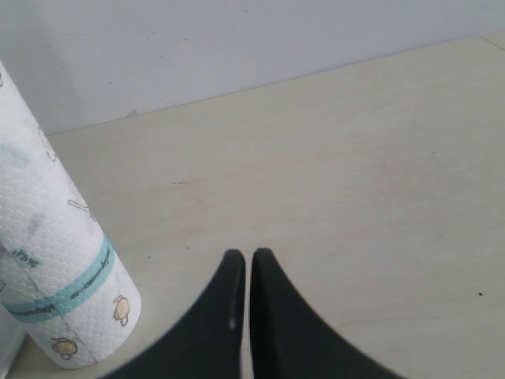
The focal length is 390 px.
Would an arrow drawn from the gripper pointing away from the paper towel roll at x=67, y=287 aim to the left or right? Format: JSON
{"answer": "right"}

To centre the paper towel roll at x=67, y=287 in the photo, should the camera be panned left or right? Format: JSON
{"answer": "left"}

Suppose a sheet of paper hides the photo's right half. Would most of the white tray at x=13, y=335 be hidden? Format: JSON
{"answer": "no"}

